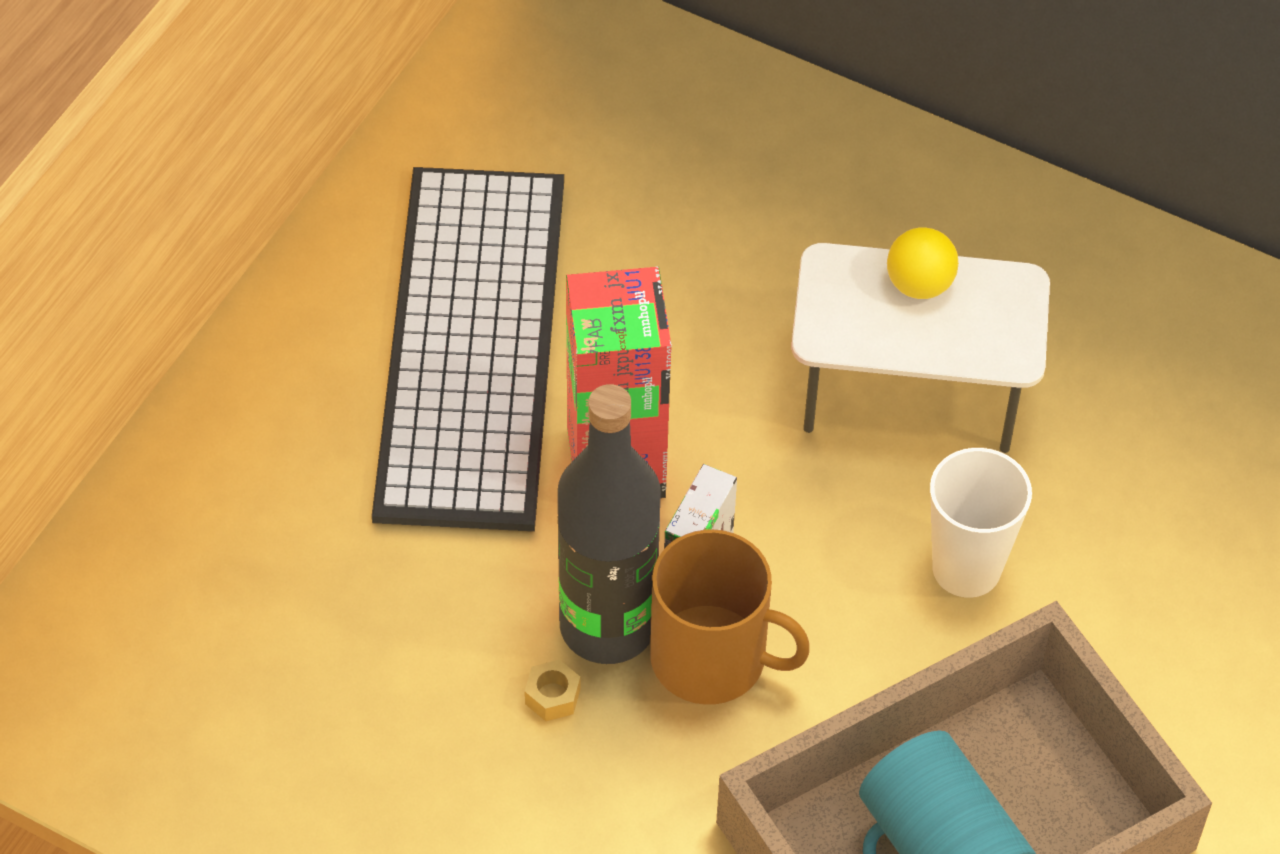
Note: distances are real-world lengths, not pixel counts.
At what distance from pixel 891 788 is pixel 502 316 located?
22.31 inches

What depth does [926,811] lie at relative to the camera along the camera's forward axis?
2.315 m

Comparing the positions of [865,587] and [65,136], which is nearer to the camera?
[65,136]

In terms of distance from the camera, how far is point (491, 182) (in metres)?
2.742

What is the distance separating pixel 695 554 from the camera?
245.5 centimetres

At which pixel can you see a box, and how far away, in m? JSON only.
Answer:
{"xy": [620, 354], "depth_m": 2.411}

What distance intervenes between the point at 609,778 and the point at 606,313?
0.352m

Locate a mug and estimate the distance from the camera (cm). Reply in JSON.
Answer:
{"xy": [715, 597], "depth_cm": 250.9}

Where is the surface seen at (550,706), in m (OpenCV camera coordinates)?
(-0.068, 0.213, 2.448)

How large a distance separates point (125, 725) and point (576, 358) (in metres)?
0.447

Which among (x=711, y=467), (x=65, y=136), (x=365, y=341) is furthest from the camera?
(x=365, y=341)

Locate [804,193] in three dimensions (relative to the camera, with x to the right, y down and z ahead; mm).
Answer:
(141, -201, 2761)

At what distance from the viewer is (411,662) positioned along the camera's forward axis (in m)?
2.492

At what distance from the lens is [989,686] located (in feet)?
8.083

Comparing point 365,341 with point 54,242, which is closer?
point 54,242

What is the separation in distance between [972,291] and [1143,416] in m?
0.190

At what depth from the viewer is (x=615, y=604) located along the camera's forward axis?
242.1cm

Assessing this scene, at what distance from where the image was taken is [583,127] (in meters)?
2.800

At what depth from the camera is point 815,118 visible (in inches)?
110.59
